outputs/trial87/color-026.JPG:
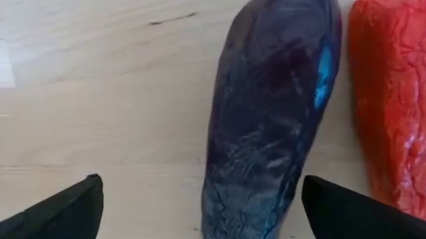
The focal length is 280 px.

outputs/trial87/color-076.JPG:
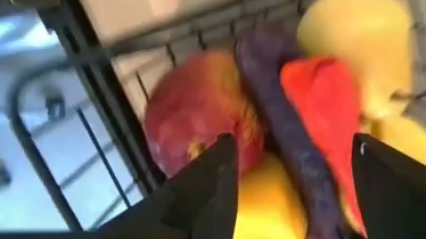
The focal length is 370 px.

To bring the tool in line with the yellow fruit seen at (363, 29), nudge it right.
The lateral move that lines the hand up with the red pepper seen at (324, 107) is 2.1 cm to the right.
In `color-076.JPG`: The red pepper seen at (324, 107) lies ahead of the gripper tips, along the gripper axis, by 6.9 cm.
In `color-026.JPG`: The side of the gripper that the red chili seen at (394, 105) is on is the right.
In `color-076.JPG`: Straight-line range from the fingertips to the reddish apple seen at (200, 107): 9.6 cm.
